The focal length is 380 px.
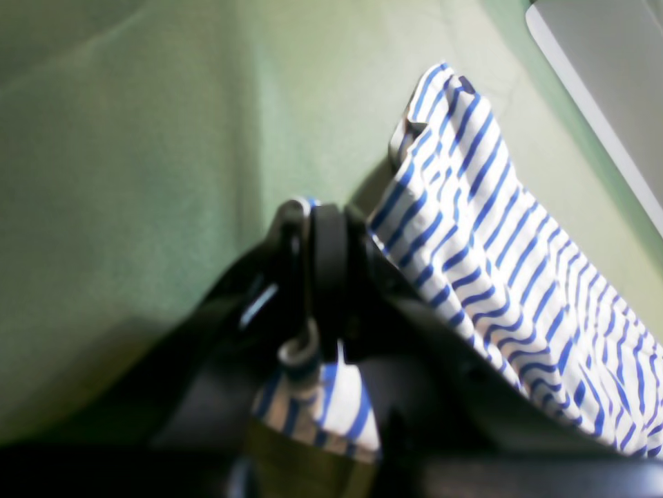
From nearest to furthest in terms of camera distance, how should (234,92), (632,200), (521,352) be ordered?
(234,92), (521,352), (632,200)

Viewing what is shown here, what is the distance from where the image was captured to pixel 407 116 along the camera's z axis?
0.302m

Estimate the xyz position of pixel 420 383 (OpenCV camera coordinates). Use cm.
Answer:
(1.6, 2.4, 6.9)

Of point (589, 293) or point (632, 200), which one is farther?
point (632, 200)

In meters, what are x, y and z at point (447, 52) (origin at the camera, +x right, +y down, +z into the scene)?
(0.111, -0.189, 0.369)

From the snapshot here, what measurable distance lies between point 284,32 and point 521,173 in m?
0.267

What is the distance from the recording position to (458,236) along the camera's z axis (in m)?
0.255

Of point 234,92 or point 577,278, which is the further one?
point 577,278

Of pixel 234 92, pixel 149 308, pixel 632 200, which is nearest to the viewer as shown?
pixel 149 308

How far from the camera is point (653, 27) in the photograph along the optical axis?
468 millimetres

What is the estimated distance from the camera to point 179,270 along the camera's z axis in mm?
180

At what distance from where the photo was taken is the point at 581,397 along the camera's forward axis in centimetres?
30.7

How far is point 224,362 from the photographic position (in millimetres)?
68

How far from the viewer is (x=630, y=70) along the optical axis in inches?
19.92

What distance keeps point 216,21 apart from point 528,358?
0.317m

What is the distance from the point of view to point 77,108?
17.3 cm

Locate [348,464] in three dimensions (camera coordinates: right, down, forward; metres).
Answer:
(0.008, 0.109, 0.188)

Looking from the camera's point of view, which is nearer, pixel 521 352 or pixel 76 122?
pixel 76 122

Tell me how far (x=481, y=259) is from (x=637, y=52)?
44.2 centimetres

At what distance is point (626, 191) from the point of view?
0.529 metres

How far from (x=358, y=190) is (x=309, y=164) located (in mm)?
40

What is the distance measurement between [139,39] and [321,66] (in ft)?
0.399

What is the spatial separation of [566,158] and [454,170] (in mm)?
219
